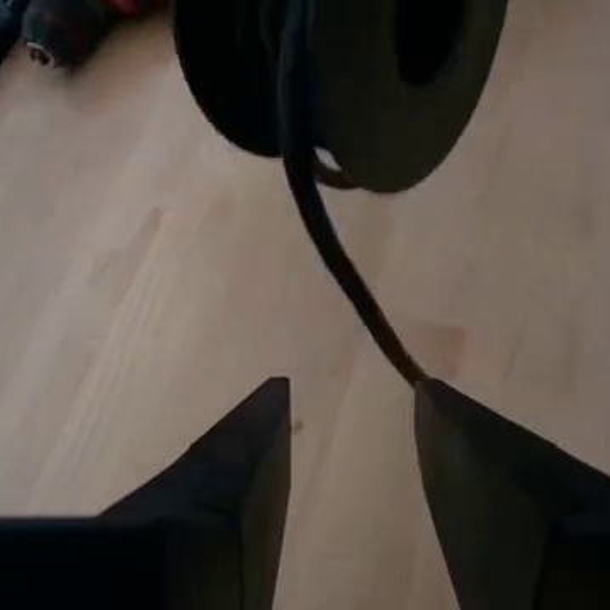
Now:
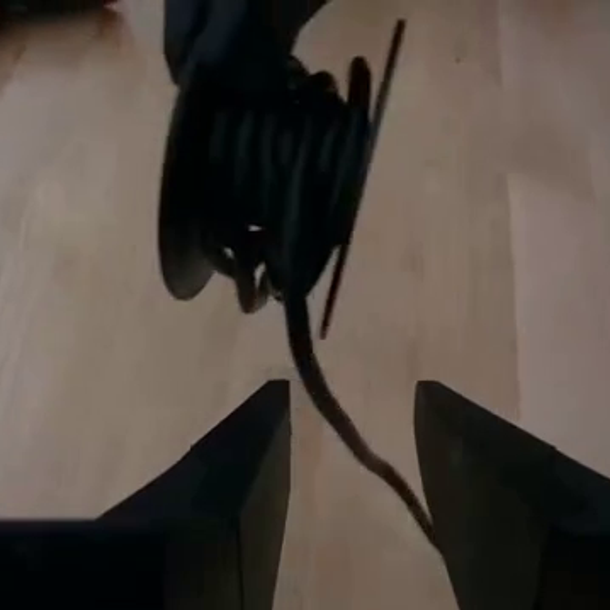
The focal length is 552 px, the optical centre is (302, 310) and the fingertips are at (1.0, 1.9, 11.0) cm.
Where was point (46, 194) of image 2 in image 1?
[210, 148]
